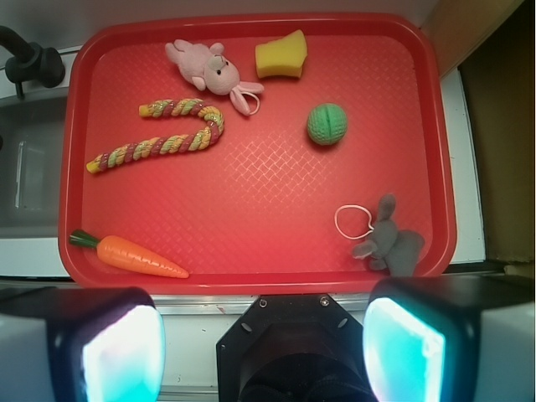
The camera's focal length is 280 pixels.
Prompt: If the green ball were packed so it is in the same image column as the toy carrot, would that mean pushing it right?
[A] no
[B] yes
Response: A

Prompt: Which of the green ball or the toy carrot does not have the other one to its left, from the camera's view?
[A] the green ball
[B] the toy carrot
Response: B

